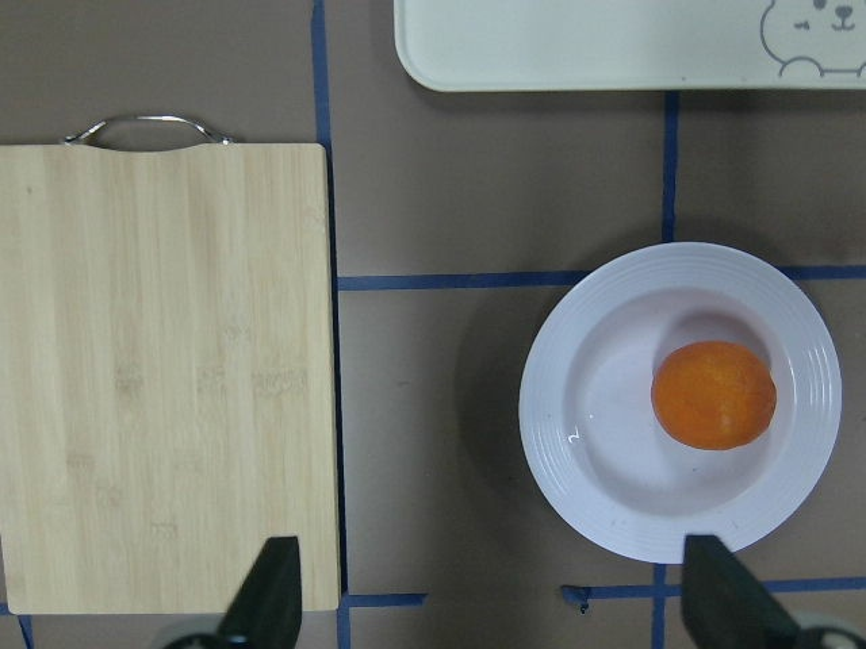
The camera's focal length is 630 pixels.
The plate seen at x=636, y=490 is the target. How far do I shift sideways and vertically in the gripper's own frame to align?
The gripper should go 5.2 in right and 3.6 in down.
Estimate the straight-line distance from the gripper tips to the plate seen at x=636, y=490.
Looks like 12.8 in.
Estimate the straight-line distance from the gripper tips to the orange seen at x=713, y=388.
Looks like 11.0 in.
